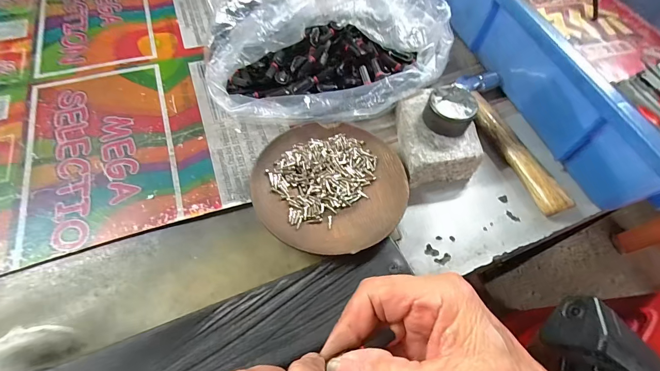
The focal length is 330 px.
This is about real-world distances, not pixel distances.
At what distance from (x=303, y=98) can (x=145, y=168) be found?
0.139m

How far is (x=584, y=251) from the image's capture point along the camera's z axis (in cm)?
96.0

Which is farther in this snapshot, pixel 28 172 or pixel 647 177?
pixel 28 172

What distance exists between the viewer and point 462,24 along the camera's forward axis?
1.173 feet

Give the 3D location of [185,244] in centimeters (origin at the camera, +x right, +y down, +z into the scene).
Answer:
(-10.1, 4.1, 22.8)

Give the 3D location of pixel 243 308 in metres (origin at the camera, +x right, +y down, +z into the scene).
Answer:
(-0.053, 0.076, 0.201)

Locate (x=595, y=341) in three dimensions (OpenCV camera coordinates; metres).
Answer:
(0.124, 0.073, 0.152)

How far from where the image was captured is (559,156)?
0.287 meters

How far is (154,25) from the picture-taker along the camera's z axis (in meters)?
0.353

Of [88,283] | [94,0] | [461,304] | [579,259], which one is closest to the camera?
[461,304]

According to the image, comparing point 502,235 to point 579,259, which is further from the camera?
point 579,259

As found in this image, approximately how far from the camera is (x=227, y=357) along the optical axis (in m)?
0.188

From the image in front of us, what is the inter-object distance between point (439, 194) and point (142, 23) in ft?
1.166

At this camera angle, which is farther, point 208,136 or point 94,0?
point 94,0

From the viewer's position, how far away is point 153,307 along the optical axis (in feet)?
0.677

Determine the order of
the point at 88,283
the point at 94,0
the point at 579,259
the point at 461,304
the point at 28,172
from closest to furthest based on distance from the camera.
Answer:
the point at 461,304 → the point at 88,283 → the point at 28,172 → the point at 94,0 → the point at 579,259

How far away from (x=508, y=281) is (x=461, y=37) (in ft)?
2.566

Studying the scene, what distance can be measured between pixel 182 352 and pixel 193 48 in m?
0.285

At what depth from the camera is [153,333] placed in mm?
189

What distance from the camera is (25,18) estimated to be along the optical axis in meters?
0.343

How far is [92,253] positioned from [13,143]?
0.130m

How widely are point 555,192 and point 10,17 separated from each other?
1.810ft

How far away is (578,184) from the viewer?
0.279m
